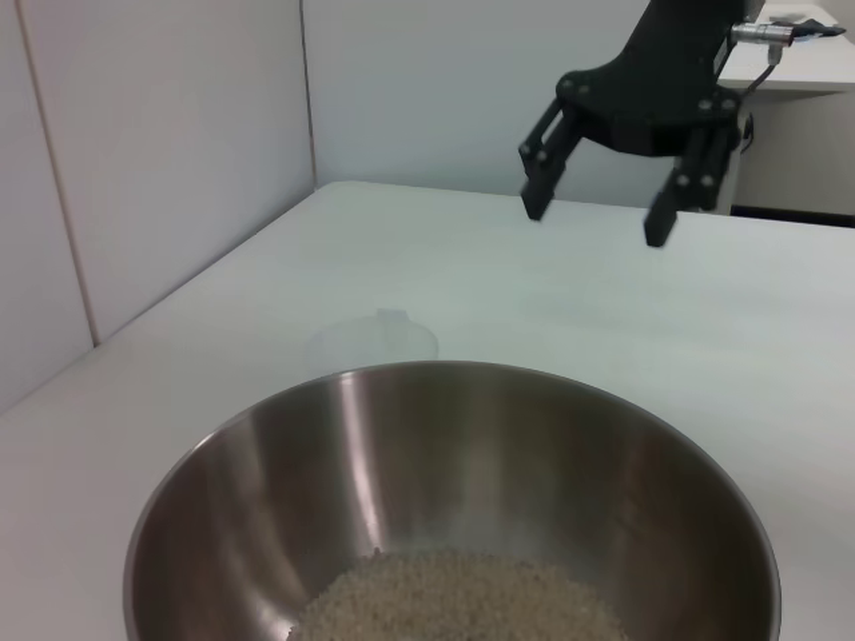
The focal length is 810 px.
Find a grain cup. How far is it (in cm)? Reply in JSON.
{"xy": [377, 341], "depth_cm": 58.3}
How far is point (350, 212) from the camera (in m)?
0.813
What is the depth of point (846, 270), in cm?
66.9
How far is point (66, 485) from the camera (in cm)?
44.9
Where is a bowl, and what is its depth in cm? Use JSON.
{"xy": [454, 441], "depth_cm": 39.6}
